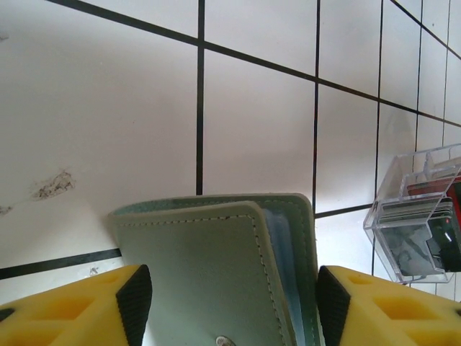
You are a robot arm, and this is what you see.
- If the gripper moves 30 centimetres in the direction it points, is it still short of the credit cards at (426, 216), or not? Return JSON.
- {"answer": false}
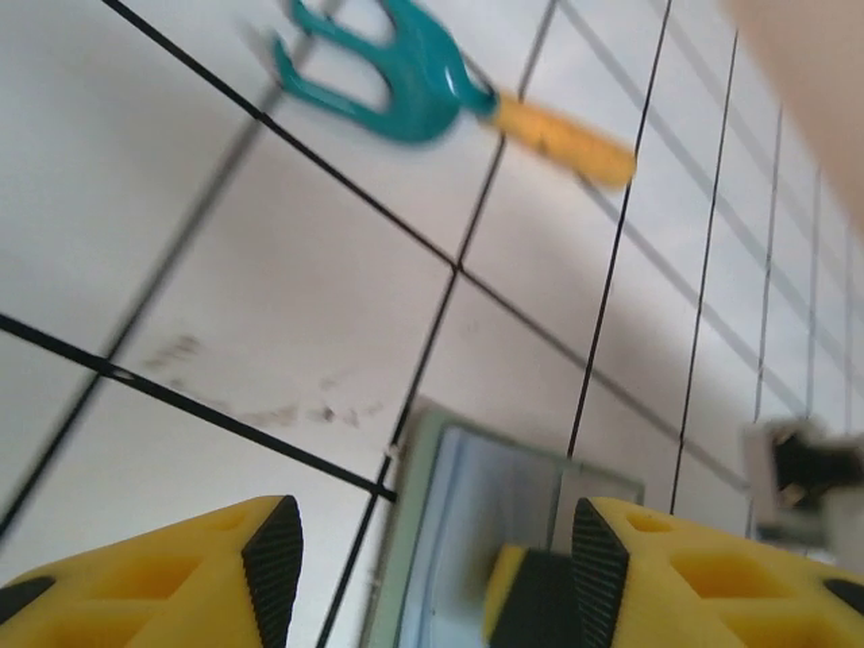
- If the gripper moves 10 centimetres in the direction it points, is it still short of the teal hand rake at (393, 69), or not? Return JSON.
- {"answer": true}
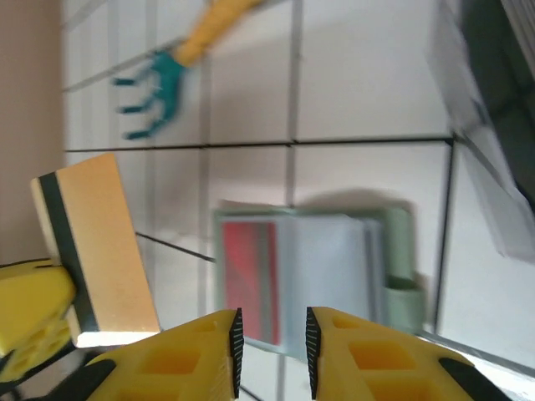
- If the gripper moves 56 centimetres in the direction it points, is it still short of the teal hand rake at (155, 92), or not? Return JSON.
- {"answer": false}
